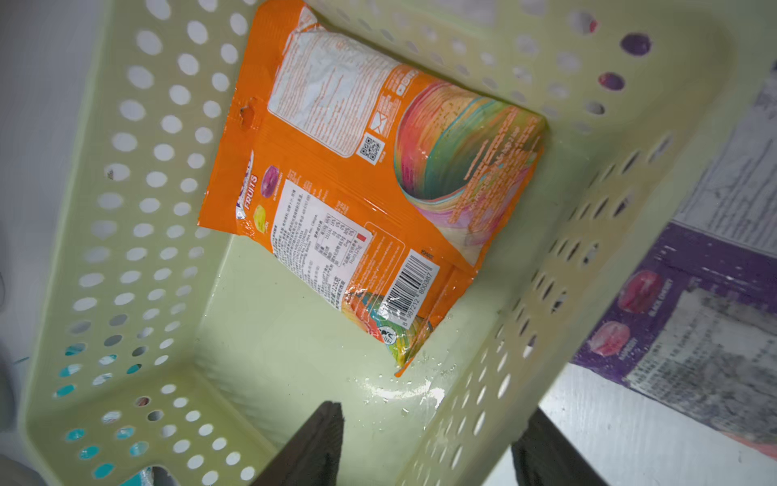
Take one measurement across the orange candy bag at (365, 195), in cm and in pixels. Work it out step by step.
Physical size ≈ 16.9 cm
Edge pixels: (224, 128), (485, 253)
Size in the image = √((485 − 224)² + (253 − 128)²) = 289 px
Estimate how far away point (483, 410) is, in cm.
9.3
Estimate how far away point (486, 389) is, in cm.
10.2
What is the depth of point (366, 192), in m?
0.140
